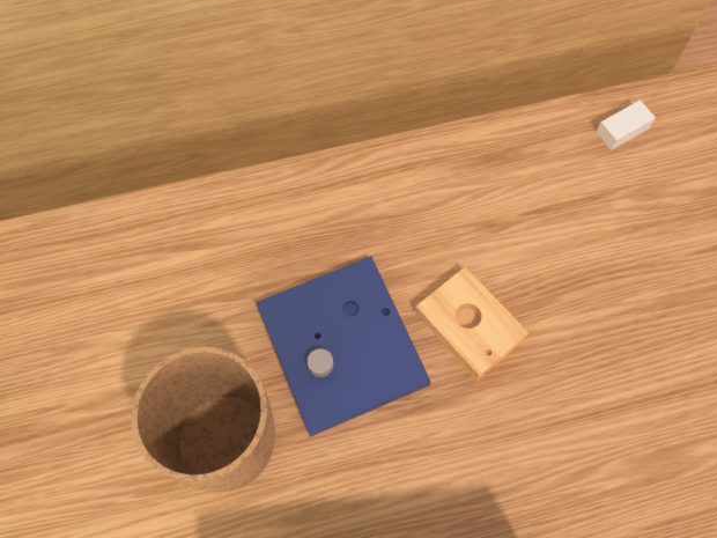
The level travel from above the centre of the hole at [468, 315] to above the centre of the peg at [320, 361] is 11 cm.
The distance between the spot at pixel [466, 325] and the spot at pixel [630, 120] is 21 cm.
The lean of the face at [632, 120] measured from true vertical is 90°.
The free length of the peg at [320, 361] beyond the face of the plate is 1 cm.
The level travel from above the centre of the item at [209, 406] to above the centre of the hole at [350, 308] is 13 cm.
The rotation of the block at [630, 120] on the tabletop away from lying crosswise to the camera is 31°.
